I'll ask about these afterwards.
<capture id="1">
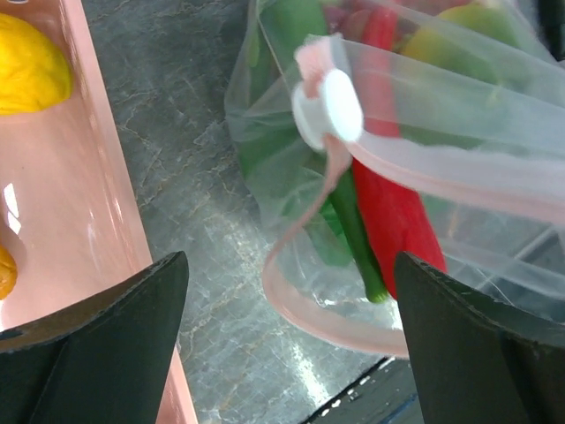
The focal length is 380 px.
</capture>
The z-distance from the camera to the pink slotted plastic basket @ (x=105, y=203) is 22.7 centimetres.
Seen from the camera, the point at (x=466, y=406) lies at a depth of 8.6 centimetres.
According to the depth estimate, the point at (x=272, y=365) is 30.0 centimetres from the camera.
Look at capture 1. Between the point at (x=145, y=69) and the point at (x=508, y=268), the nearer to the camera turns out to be the point at (x=145, y=69).
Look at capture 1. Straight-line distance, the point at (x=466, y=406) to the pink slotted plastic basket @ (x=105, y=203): 20.9 centimetres.
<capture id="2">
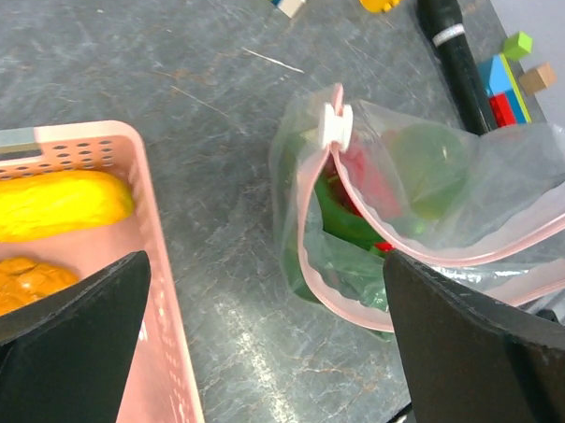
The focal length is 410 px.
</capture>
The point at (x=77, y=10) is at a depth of 35.8 centimetres.
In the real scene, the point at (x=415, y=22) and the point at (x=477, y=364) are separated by 52.9 centimetres, point to point.
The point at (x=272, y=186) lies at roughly 38.4 centimetres from the camera.
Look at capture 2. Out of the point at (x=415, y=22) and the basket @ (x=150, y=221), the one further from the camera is the point at (x=415, y=22).
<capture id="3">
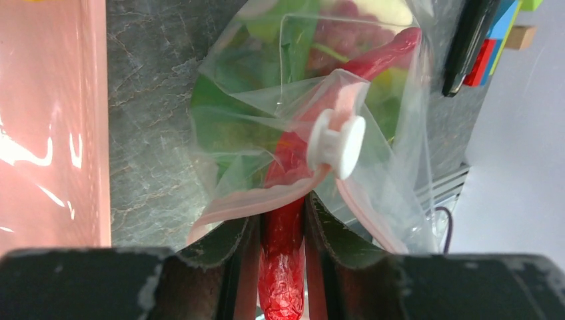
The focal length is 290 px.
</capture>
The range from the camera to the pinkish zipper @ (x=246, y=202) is 11.7 centimetres.
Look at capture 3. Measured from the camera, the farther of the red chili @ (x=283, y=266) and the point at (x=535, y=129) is the point at (x=535, y=129).
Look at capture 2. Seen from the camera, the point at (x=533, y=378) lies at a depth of 6.7 centimetres.
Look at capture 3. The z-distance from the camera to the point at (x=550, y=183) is 49.1 centimetres.
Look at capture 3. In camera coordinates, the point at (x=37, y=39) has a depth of 16.9 centimetres.
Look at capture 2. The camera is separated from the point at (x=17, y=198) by 27.7 centimetres.
